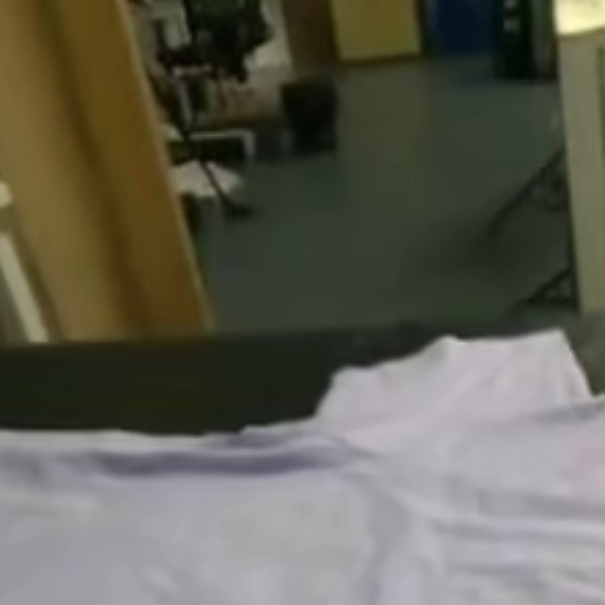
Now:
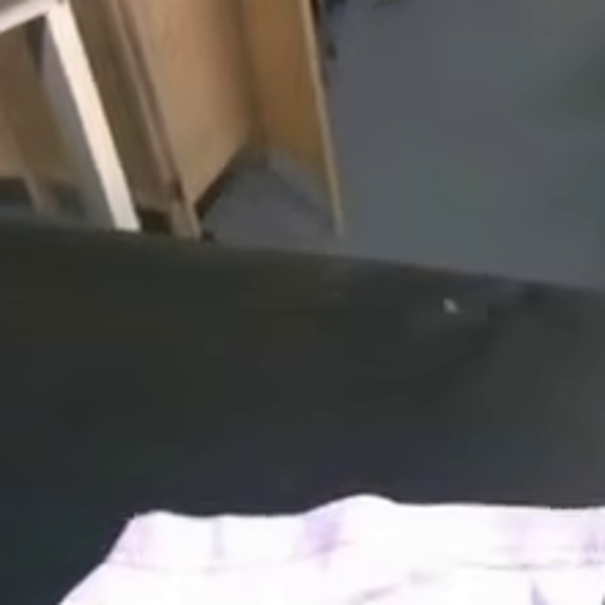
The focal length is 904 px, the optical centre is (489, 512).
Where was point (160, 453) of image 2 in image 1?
[198, 428]
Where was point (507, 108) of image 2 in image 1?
[359, 291]
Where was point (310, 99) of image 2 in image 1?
[189, 301]
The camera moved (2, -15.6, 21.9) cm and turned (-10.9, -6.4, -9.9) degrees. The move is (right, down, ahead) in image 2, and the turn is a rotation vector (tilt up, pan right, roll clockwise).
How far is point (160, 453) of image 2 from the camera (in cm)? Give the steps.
In image 1: (198, 428)
Lens distortion: small
Without the rotation = (198, 428) rotated by (10.9, 6.4, 9.9) degrees = (330, 213)
Shift in y = 213 - 453 = -240 px
Pixels from centre = 213 - 512 = -299 px
Depth = (focal length * move down - pixels from centre * move ahead) / shift = (904 * (-15.6) - (-299) * 21.9) / (-240) = (-14102.4 - (-6548.1)) / (-240) = -7554.3 / (-240) = 31.5 cm
